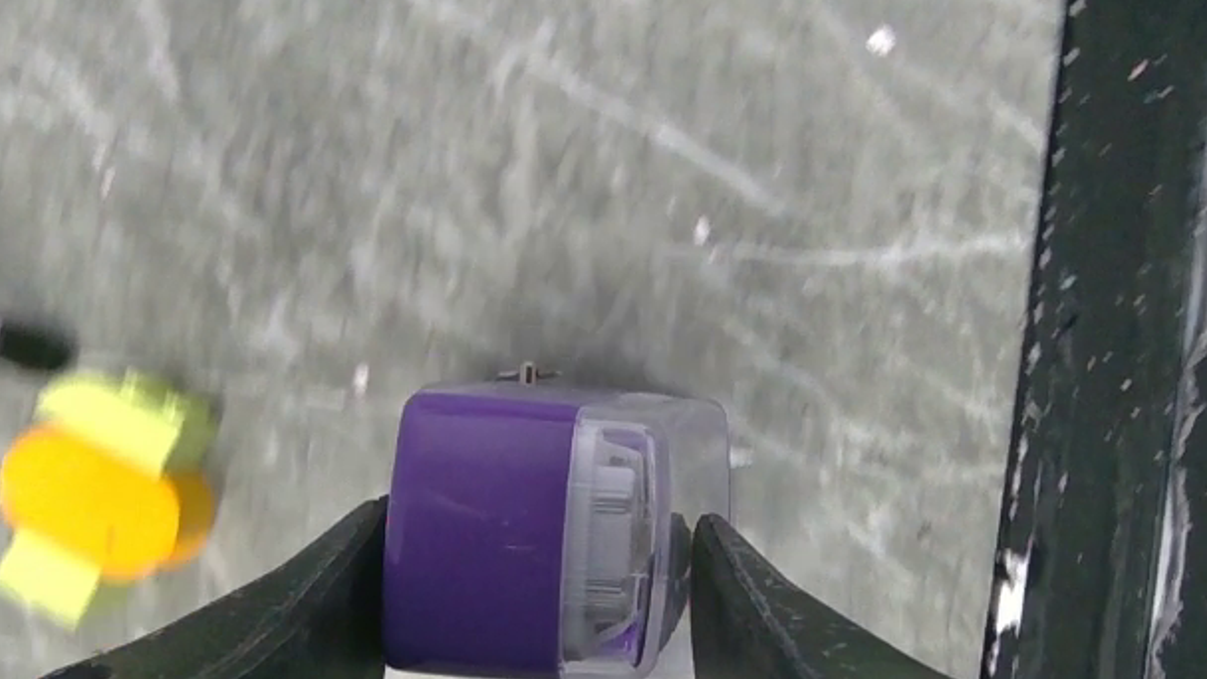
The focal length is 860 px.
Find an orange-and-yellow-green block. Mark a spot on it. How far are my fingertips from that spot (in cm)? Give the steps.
Where the fingertips would meet: at (550, 527), depth: about 14.9 cm
Orange-and-yellow-green block: at (106, 495), depth: about 28.8 cm
Forward = object depth - fingertip depth = 28.8 - 14.9 = 13.9 cm
Right of the fingertips: about -15.6 cm
Down from the fingertips: about 0.6 cm
Straight-line distance = sqrt(forward^2 + right^2 + down^2) = sqrt(13.9^2 + (-15.6)^2 + 0.6^2) = 20.9 cm
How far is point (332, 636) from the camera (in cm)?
10.2
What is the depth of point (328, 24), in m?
0.33
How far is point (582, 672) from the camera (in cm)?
12.3
